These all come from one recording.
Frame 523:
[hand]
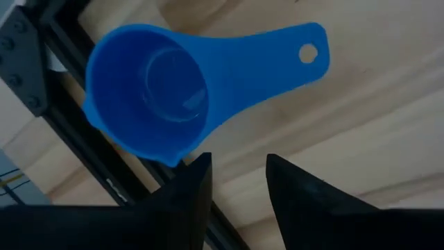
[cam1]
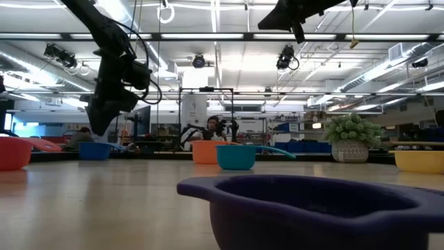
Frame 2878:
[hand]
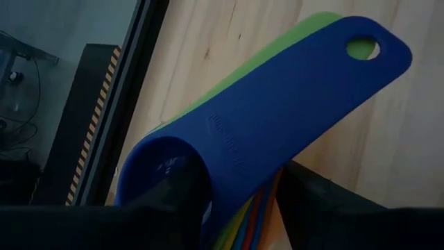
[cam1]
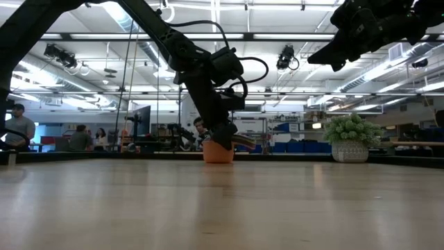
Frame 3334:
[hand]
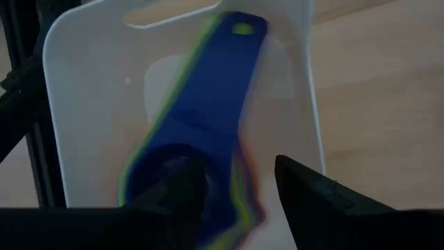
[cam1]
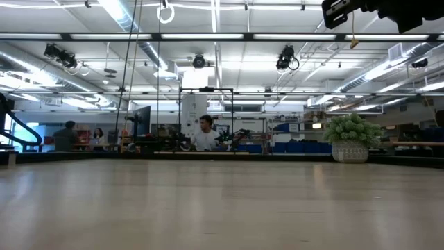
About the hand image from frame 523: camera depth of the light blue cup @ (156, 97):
17.5 centimeters
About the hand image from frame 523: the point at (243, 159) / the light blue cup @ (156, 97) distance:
8.5 centimeters
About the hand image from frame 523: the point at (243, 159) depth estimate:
18.4 centimeters
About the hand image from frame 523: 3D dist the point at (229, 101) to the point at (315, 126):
7.7 centimeters
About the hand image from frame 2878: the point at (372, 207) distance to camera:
6.0 centimeters
